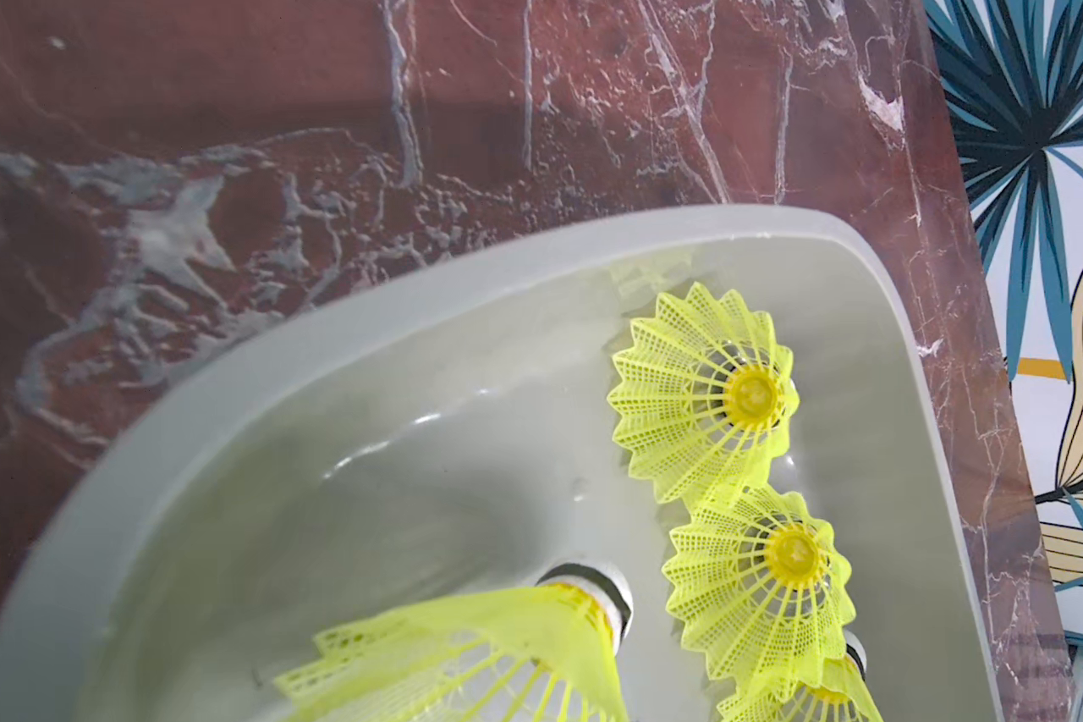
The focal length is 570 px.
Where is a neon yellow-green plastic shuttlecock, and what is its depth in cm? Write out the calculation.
Position in the image: (705, 398)
Edges: (620, 418), (792, 360)
Apparent size = sqrt((792 - 620)^2 + (418 - 360)^2) = 182 px
Physical size: about 5.9 cm
Depth = focal length * physical size / apparent size = 570 * 5.9 / 182 = 18.5 cm
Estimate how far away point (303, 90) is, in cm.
14.2
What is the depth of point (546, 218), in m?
0.187
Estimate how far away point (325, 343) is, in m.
0.082
